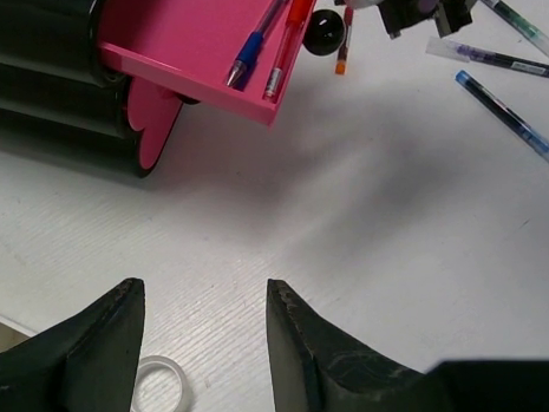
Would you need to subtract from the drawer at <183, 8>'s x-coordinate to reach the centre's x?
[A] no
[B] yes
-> A
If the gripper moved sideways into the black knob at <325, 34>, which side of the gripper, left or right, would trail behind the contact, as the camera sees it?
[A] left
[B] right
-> A
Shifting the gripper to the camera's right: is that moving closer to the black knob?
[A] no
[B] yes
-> B
